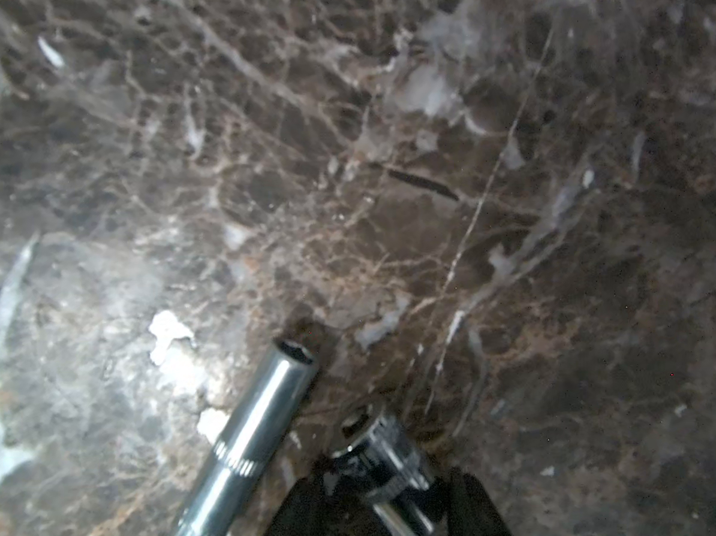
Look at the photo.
(1) Which side of the long thin socket at pixel (247, 452), right or left, should a spoon go if it must sit between the long thin socket at pixel (247, 452) and the short chrome socket at pixel (384, 452) in the picture?
Solution: right
(2) For someone facing the camera, would it be right to tell them the short chrome socket at pixel (384, 452) is on their left compared to the long thin socket at pixel (247, 452)?
Solution: yes
